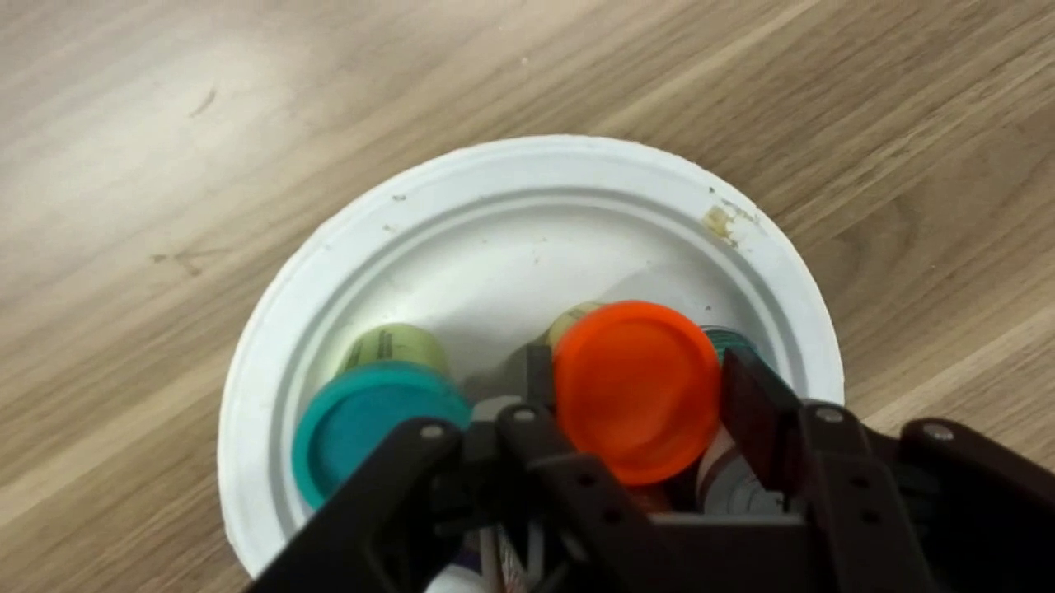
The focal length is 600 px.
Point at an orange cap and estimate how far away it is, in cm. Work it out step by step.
Location: (639, 390)
Edge pixels: (633, 300), (644, 486)
Span in the image = √((644 - 633)² + (486 - 300)²) = 186 px
Physical span ≈ 5.1 cm
Depth = focal length × physical span / span in the image = 600 × 5.1 / 186 = 16.5 cm
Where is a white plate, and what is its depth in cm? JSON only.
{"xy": [527, 246], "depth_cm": 20.6}
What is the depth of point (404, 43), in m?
0.19
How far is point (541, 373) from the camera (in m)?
0.15
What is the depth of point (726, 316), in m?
0.22
